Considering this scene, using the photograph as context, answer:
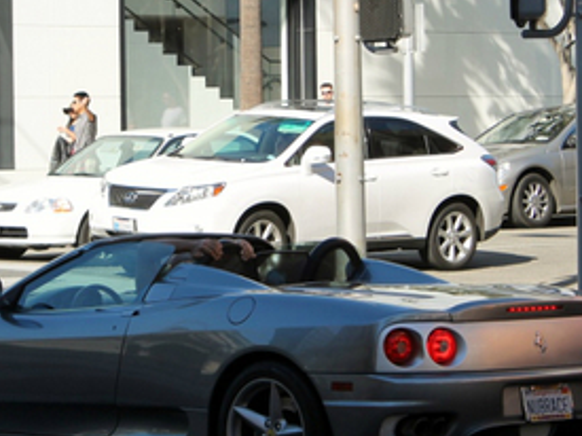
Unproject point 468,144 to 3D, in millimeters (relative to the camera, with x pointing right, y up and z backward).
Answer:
(1997, 826, -20560)

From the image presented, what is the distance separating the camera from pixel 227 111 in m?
30.8

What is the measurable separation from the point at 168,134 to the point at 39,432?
13618mm

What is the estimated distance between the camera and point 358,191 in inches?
656

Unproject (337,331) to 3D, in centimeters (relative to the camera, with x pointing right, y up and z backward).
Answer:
(19, -46, -739)

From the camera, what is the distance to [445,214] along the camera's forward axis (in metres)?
20.1

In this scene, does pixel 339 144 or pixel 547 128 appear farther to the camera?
pixel 547 128

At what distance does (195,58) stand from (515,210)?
713 cm

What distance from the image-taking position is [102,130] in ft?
94.2

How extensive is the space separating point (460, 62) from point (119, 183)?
15617mm

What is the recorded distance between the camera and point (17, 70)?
27947mm

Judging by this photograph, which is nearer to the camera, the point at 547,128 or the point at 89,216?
the point at 89,216

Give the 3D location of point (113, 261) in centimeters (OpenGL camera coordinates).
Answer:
(-83, -20, -847)

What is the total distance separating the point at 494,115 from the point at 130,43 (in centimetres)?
799

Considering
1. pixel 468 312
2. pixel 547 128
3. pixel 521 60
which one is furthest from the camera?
pixel 521 60

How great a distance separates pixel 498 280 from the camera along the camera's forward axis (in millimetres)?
18623

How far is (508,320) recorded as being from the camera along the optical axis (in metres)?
7.51

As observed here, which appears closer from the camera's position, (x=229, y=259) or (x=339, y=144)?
(x=229, y=259)

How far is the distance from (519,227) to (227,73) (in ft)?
22.8

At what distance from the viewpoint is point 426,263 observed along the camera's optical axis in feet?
65.9

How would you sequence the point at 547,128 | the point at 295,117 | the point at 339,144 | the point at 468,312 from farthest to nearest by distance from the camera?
the point at 547,128 → the point at 295,117 → the point at 339,144 → the point at 468,312

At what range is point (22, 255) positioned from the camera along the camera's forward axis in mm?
21713

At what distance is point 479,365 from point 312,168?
1176cm
